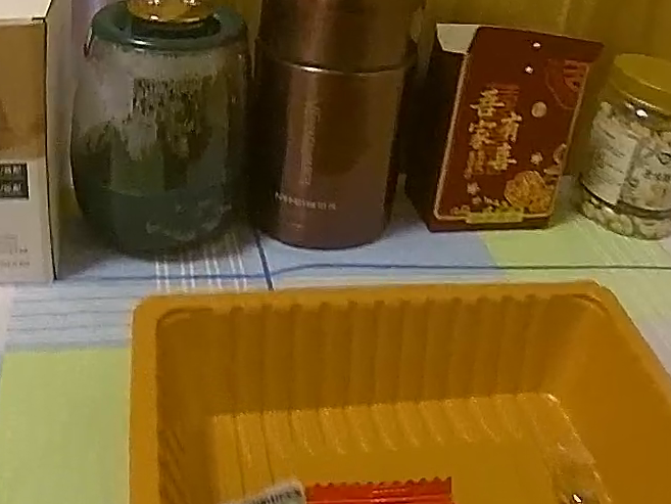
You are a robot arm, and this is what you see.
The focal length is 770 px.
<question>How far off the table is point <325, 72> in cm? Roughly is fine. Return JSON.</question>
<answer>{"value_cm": 13}</answer>
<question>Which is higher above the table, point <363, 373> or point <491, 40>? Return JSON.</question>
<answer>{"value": "point <491, 40>"}</answer>
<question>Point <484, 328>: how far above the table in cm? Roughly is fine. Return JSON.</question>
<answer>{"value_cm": 4}</answer>
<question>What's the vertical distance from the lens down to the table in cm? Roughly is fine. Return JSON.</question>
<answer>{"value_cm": 30}</answer>
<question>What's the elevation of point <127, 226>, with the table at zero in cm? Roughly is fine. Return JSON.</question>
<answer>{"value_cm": 3}</answer>
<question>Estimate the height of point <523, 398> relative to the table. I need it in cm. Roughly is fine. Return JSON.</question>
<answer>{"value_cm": 0}</answer>
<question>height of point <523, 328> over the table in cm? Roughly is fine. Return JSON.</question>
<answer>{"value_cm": 4}</answer>
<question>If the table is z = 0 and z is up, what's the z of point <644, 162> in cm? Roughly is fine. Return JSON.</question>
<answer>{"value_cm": 7}</answer>
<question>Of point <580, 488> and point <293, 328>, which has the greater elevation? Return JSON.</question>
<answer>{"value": "point <293, 328>"}</answer>
